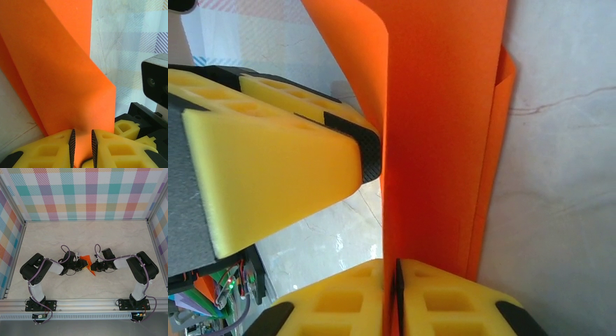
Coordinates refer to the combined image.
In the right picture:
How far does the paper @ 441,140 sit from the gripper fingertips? I estimate 48 mm.
